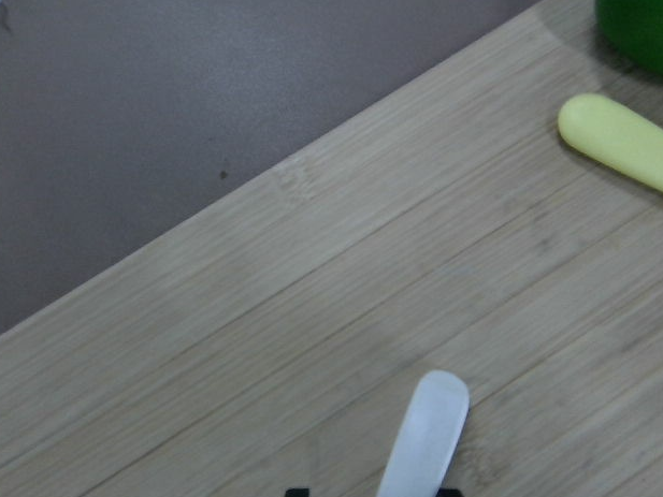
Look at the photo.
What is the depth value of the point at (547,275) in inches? 6.9
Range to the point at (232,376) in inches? 6.8
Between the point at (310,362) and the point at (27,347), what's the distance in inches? 4.0
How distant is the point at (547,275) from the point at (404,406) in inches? 2.7
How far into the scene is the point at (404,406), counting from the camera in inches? 6.6
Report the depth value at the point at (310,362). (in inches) 6.8
